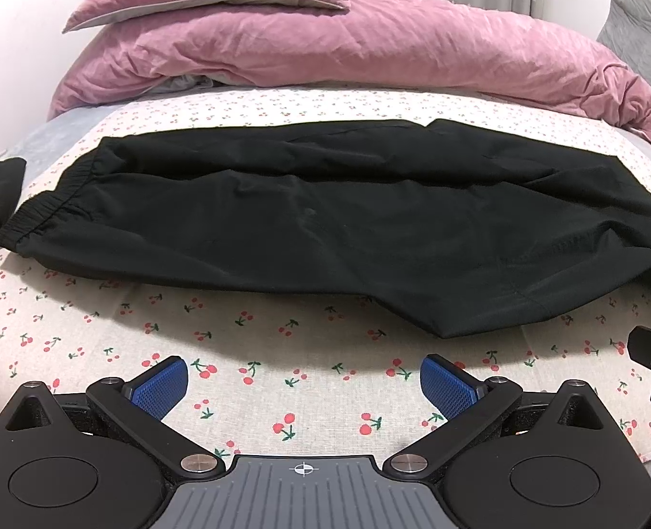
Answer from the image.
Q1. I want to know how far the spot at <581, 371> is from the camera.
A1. ~18.3 centimetres

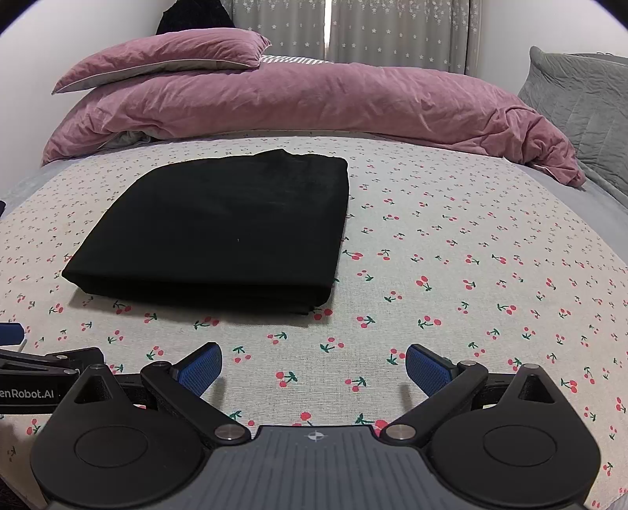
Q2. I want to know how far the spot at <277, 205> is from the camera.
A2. ~26.0 centimetres

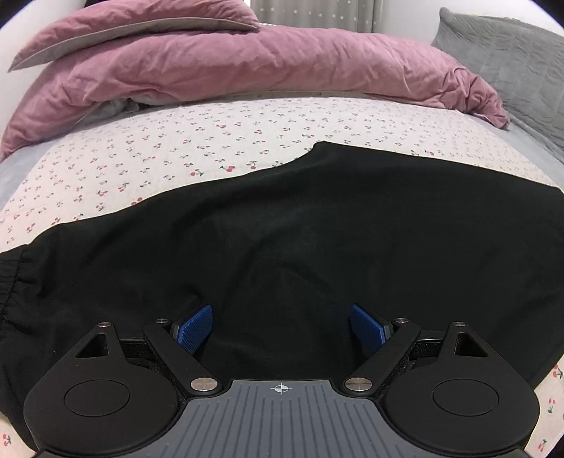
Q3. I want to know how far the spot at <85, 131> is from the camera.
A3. ~40.2 centimetres

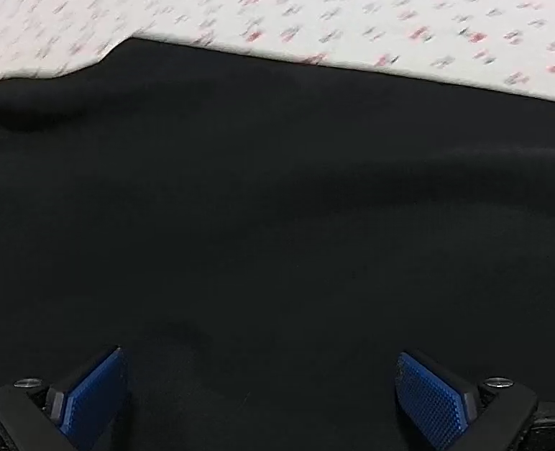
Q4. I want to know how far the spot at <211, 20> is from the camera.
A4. ~39.4 centimetres

